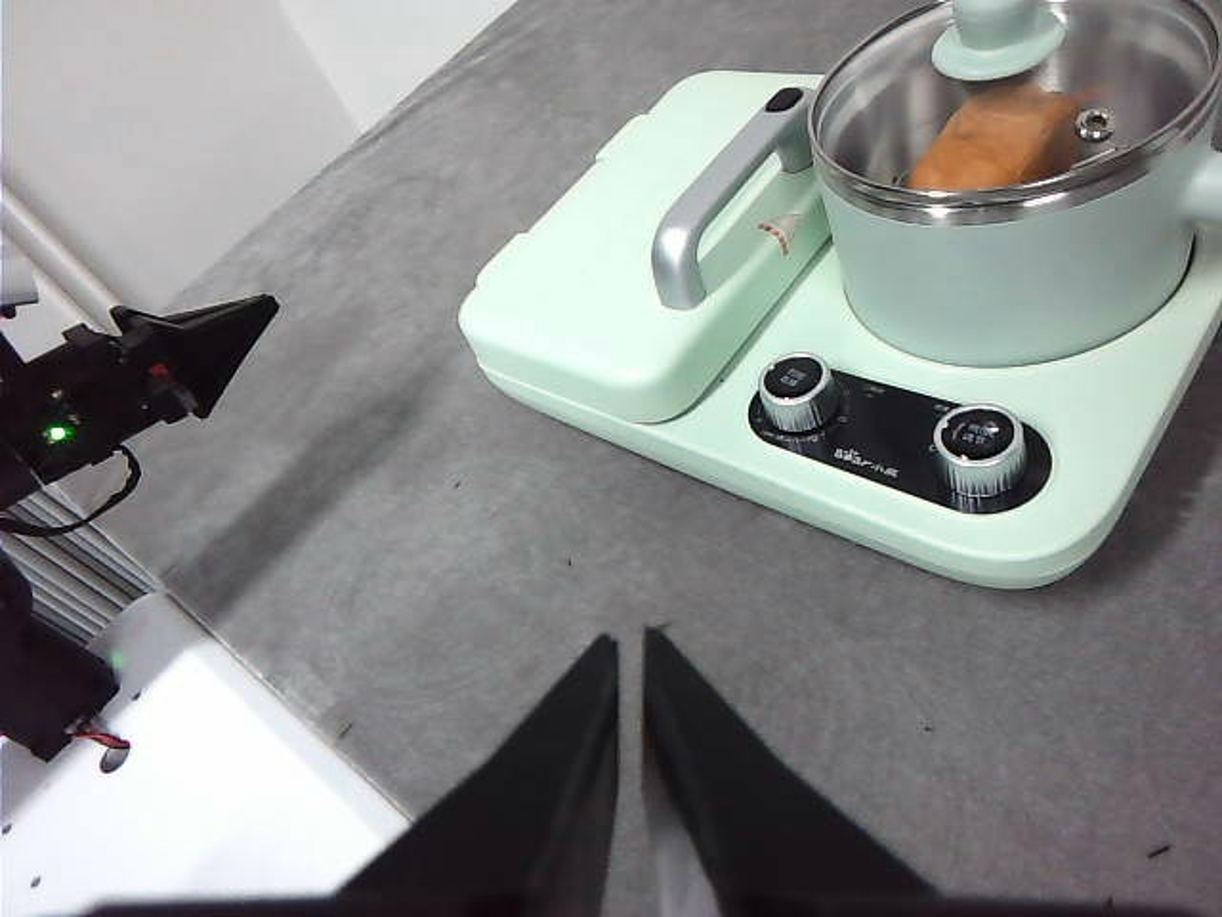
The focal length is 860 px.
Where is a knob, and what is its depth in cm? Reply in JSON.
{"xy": [799, 392], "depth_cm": 38.9}
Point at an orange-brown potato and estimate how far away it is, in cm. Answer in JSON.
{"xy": [1012, 134], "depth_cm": 34.7}
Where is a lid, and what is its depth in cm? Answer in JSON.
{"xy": [1135, 62], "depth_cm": 35.4}
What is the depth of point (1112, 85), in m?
0.352
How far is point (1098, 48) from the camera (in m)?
0.363
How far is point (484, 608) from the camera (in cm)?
47.0
